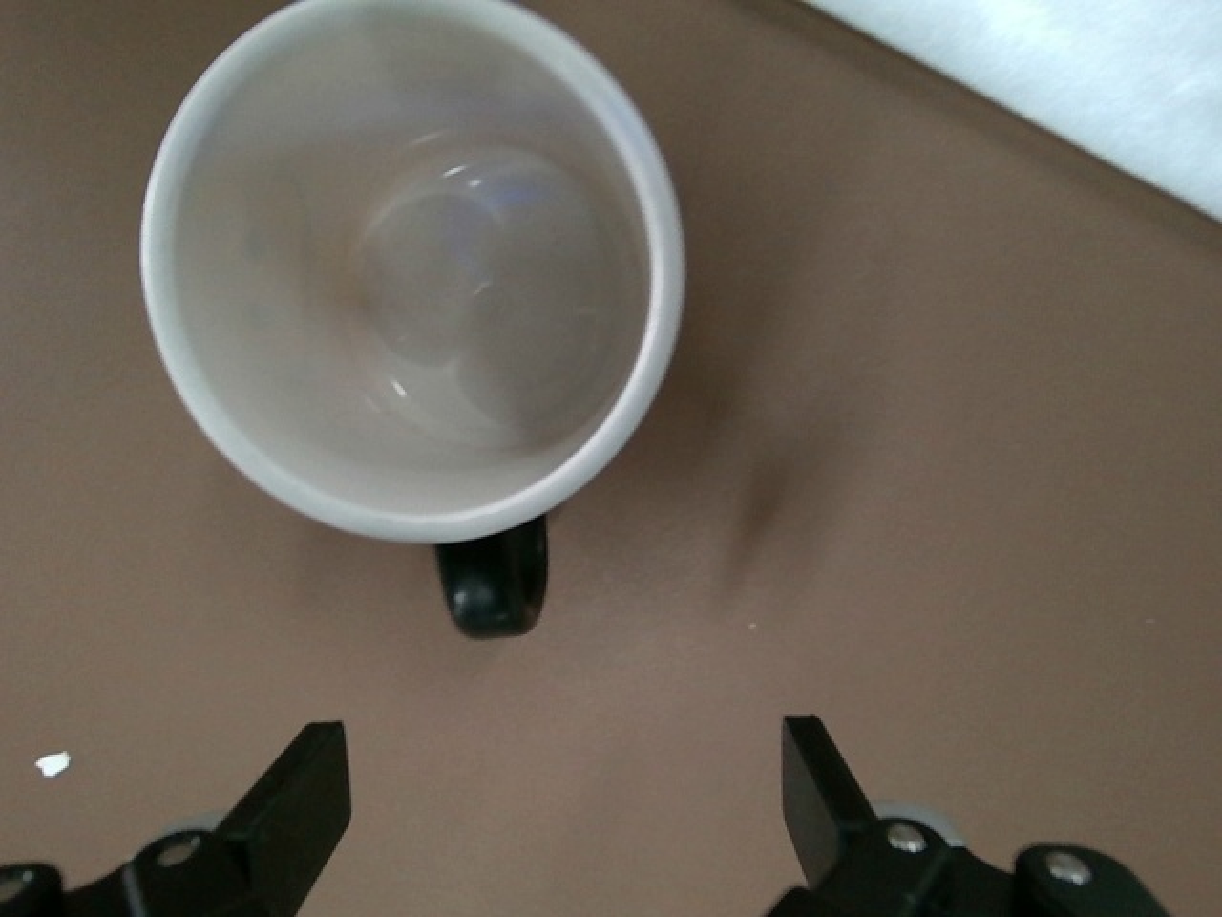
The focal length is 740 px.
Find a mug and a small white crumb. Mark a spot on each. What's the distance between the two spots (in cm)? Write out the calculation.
Mug: at (413, 237), depth: about 21.0 cm
Small white crumb: at (52, 765), depth: about 23.6 cm
Gap in the image plane: about 20.3 cm
Depth gap = 23.6 - 21.0 = 2.6 cm
Straight-line distance = sqrt(gap in the image plane^2 + depth gap^2) = sqrt(20.3^2 + 2.6^2) = 20.5 cm
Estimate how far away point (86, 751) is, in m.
0.235
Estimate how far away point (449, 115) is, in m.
0.183
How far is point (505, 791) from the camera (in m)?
0.236
